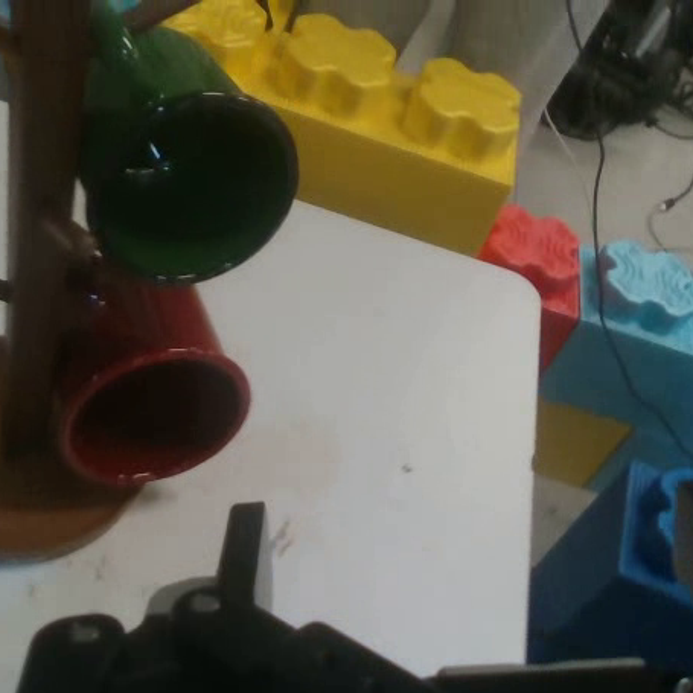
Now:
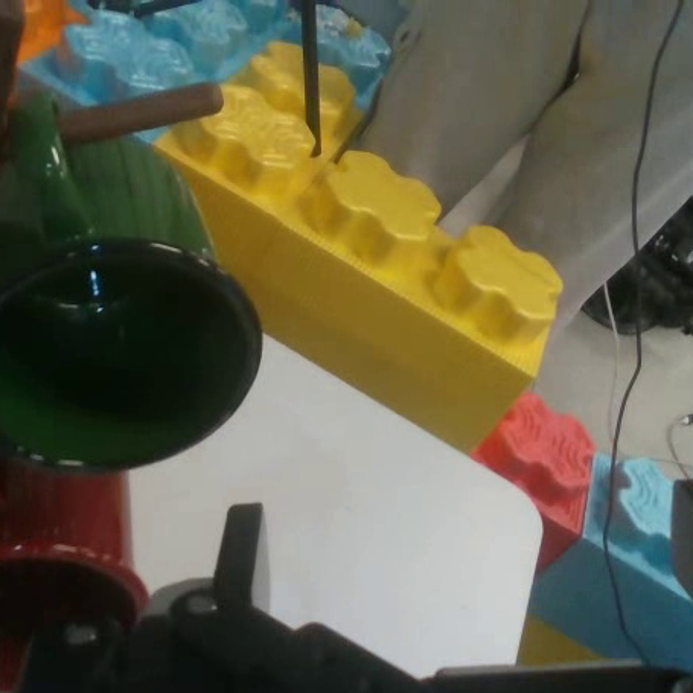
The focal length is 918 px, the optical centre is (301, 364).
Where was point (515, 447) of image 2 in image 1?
[507, 255]
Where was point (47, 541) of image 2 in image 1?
[162, 348]
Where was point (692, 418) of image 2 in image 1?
[668, 203]
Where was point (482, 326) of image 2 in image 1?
[454, 151]
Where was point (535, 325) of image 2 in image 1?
[503, 138]
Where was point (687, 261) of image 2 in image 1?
[636, 55]
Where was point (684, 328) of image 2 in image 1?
[646, 121]
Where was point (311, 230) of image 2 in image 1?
[283, 98]
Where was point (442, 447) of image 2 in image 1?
[441, 252]
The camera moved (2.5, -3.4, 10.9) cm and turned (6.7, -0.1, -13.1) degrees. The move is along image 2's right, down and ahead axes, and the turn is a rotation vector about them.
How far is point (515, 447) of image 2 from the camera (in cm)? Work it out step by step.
Match in image 1: (507, 255)
Lens distortion: small
With the camera's turn undone = (507, 255) rotated by (-6.7, 0.1, 13.1) degrees = (515, 411)
Shift in y = 411 - 447 = -36 px
Pixels from centre = 411 - 364 = 47 px
Depth = (focal length · move down - pixels from centre · move ahead) / shift = (918 · (-3.4) - 47 · 10.9) / (-36) = (-3121.2 - 512.3) / (-36) = -3633.5 / (-36) = 100.9 cm
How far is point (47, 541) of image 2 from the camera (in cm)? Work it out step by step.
Match in image 1: (162, 348)
Lens distortion: small
With the camera's turn undone = (162, 348) rotated by (-6.7, 0.1, 13.1) degrees = (158, 424)
Shift in y = 424 - 541 = -117 px
Pixels from centre = 424 - 364 = 60 px
Depth = (focal length · move down - pixels from centre · move ahead) / shift = (918 · (-3.4) - 60 · 10.9) / (-117) = (-3121.2 - 654) / (-117) = -3775.2 / (-117) = 32.3 cm
